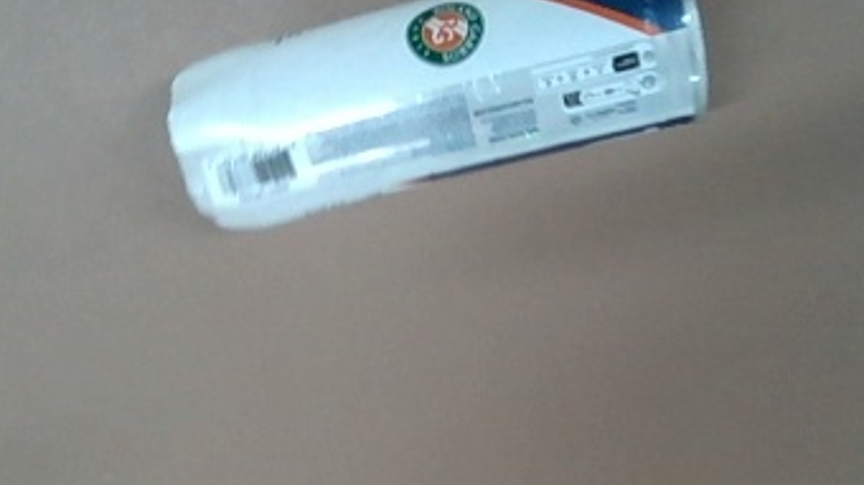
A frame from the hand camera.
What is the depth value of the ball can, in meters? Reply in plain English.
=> It's 0.381 m away.
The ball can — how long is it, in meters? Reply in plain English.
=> That's around 0.210 m.
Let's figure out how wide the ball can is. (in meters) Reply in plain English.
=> About 0.070 m.
